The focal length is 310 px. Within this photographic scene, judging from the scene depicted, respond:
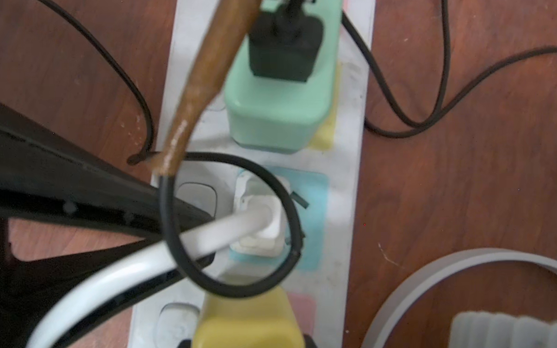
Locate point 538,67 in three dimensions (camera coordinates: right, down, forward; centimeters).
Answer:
(12.3, -4.7, 16.1)

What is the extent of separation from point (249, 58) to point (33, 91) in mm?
125

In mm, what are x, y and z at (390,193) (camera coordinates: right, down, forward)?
(50, 9, 148)

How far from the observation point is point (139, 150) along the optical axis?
5.46 inches

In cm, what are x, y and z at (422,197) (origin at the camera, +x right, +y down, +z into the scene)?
(6.5, 1.0, 14.9)

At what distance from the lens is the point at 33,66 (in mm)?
138

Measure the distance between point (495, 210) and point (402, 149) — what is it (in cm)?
5.0

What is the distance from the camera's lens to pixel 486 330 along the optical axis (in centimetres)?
8.5

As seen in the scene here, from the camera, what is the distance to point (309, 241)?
13.9 cm

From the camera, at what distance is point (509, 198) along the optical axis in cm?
15.3

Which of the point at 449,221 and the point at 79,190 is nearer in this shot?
the point at 79,190

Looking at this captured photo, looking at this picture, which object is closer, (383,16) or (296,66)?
(296,66)

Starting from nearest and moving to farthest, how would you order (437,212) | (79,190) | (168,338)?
(79,190) < (168,338) < (437,212)

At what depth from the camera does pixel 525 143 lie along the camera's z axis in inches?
6.16

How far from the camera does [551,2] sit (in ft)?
0.539

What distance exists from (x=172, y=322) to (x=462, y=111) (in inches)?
6.23

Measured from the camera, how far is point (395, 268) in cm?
14.5

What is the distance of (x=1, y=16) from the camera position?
13.8 centimetres

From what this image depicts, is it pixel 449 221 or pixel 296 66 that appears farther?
pixel 449 221

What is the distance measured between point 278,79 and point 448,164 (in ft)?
0.351

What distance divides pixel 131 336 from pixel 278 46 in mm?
123

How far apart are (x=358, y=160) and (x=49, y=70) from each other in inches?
5.84

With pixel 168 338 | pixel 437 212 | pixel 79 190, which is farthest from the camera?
pixel 437 212
